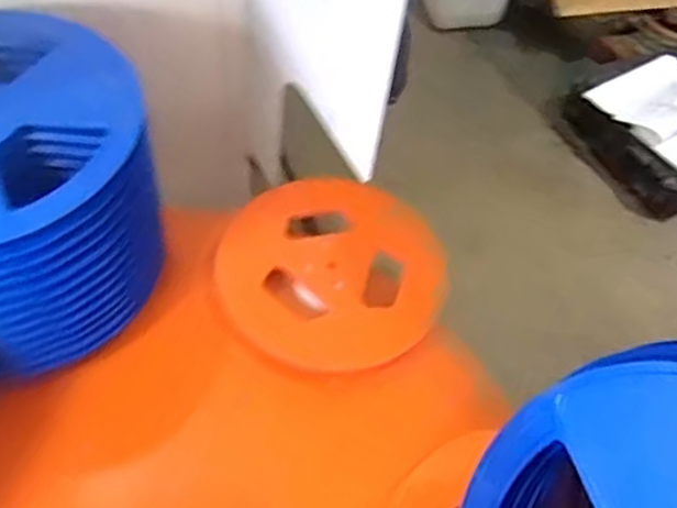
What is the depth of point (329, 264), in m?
0.864
